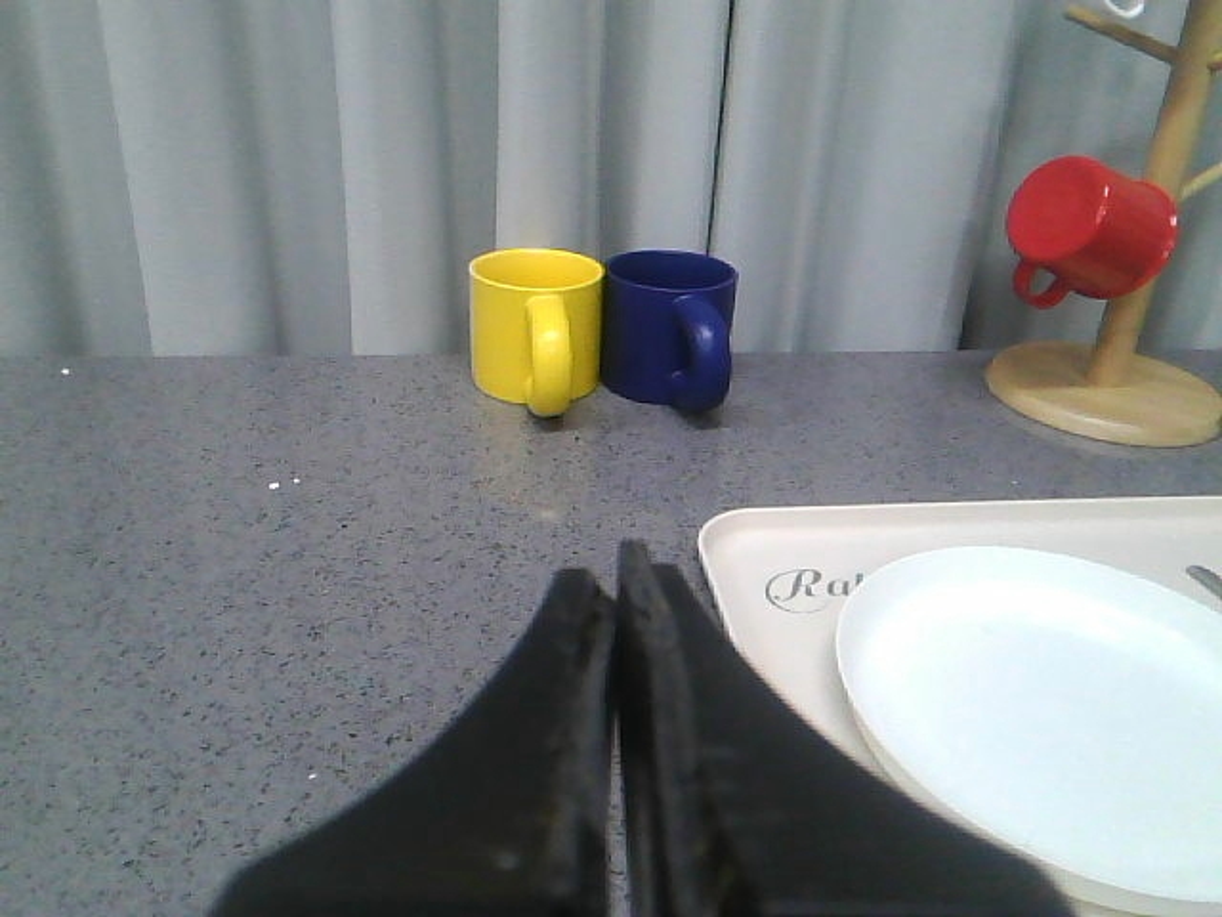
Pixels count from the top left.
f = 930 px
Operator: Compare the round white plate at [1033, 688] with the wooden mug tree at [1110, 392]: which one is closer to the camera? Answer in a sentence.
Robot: In the depth comparison of the round white plate at [1033, 688] and the wooden mug tree at [1110, 392], the closer one is the round white plate.
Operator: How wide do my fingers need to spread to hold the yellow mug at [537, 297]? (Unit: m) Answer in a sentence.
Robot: The width of the yellow mug at [537, 297] is 0.082 m.
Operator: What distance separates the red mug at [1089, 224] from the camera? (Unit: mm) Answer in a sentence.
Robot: The camera sees the red mug at [1089, 224] at a depth of 533 mm.
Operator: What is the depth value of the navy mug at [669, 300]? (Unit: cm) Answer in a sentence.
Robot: The estimated depth of the navy mug at [669, 300] from the camera is 58.0 cm.
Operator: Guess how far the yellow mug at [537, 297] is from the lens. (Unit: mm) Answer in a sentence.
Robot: The yellow mug at [537, 297] has a depth from the camera of 574 mm.
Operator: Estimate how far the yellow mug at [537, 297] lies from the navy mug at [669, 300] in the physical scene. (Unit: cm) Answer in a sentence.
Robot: The 3D distance between the navy mug at [669, 300] and the yellow mug at [537, 297] comes to 8.1 cm.
